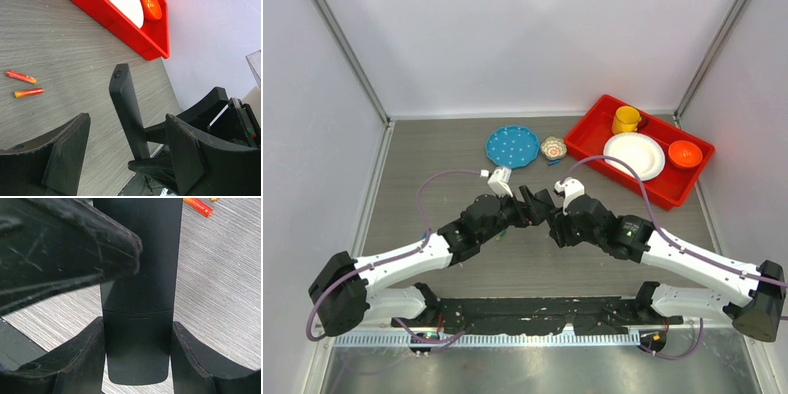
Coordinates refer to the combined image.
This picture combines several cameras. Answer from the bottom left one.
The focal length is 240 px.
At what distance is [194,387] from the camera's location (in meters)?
0.08

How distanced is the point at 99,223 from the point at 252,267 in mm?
258

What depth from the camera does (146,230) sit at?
4.00 inches

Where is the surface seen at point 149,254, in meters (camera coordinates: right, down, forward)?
(0.009, -0.018, 0.107)

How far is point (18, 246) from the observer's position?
64mm

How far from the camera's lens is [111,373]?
14.6 cm

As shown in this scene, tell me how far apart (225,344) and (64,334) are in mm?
209

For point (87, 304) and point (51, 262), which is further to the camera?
point (87, 304)

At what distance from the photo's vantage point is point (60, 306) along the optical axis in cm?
32.7

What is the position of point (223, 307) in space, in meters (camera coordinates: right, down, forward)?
(0.113, 0.014, 0.282)

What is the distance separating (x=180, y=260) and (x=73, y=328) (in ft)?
0.55

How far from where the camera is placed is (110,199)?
0.318ft

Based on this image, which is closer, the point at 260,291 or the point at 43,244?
the point at 43,244

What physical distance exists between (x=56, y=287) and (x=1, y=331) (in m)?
0.32

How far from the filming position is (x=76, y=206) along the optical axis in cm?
6.3

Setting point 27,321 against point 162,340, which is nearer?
point 162,340

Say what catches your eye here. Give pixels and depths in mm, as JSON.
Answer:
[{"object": "remote control", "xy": [157, 260], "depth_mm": 109}]

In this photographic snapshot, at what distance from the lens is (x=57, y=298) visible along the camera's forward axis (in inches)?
12.88
